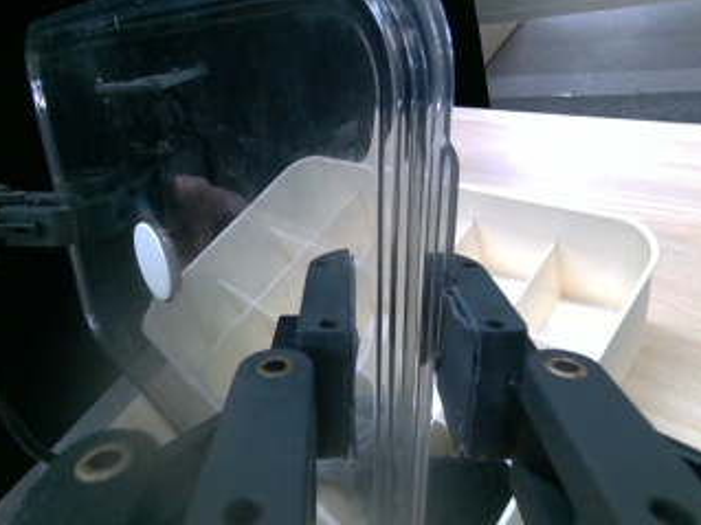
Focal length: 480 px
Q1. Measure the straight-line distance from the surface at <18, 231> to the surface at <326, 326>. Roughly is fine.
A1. It's about 287 millimeters.

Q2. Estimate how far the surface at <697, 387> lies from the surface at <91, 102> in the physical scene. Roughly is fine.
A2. 365 millimeters or so.

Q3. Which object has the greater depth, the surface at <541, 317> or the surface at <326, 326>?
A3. The surface at <541, 317>, it's more distant.

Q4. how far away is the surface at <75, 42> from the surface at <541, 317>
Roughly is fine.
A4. Close to 310 millimeters.

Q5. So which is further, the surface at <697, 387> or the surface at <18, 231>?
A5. The surface at <18, 231> is the farther one.

